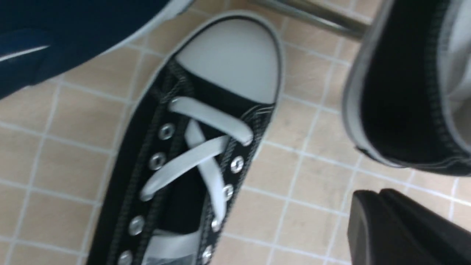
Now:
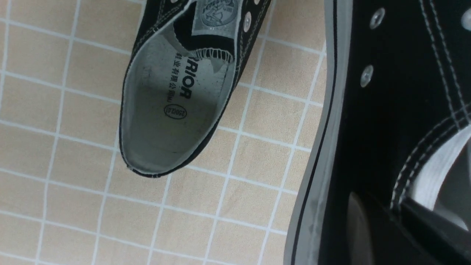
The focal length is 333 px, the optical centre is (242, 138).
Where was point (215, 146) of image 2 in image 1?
out of view
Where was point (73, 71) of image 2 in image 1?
out of view
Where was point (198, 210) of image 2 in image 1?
out of view
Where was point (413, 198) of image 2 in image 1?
moved
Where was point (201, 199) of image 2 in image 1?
out of view
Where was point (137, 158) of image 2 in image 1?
out of view
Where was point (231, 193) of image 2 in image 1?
out of view
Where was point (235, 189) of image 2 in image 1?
out of view
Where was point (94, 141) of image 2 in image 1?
out of view
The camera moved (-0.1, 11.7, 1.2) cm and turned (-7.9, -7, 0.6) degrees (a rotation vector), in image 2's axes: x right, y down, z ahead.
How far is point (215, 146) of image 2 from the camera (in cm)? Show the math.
Same point in image 1: out of view, so can't triangulate
Depth by eye ≈ 28.3 cm
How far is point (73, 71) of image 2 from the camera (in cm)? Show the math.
Same point in image 1: out of view, so can't triangulate
Depth by eye ≈ 26.5 cm
